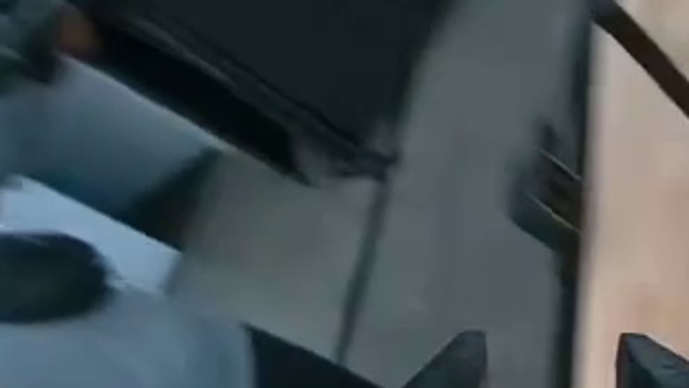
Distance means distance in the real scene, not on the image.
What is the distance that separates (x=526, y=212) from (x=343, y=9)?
2.316 metres

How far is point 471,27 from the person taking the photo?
2.630 meters

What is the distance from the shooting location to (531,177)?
0.434 metres

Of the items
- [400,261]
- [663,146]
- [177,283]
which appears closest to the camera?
[663,146]

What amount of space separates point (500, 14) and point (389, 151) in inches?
24.70

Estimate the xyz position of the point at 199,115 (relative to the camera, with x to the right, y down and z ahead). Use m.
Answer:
(-0.533, -0.297, 2.942)

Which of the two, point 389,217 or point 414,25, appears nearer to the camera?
point 389,217

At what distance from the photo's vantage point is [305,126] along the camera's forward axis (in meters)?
2.657

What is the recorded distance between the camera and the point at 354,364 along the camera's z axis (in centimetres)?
208.4

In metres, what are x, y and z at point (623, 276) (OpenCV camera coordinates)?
(0.166, 0.049, 0.402)

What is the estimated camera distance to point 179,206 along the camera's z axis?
13.439ft

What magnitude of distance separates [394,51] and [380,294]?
1016 mm

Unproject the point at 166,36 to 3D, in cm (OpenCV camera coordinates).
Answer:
(-54.1, -49.5, 245.2)

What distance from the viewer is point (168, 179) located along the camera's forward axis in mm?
3867

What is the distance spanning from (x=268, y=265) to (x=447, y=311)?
1.170 metres

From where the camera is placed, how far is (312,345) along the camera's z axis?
232.0 centimetres

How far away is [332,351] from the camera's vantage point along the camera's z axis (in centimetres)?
222.2

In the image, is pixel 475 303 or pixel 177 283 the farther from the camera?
pixel 177 283

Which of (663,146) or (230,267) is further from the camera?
(230,267)

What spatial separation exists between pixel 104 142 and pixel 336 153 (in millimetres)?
1466

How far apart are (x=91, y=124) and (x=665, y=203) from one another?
11.570ft

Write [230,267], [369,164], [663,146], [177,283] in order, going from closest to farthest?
[663,146]
[369,164]
[230,267]
[177,283]

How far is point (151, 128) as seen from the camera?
3667 mm
